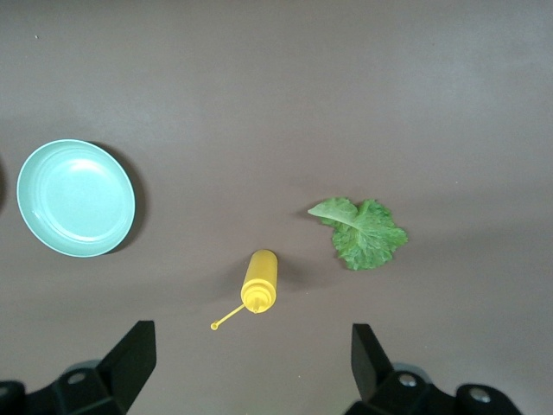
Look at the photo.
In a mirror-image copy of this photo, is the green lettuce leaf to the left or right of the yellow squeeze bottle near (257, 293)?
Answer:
Left.
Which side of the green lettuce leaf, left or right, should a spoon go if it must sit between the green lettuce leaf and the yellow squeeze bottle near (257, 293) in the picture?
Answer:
Left.
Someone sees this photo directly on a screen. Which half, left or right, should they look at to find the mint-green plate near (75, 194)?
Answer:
Left.
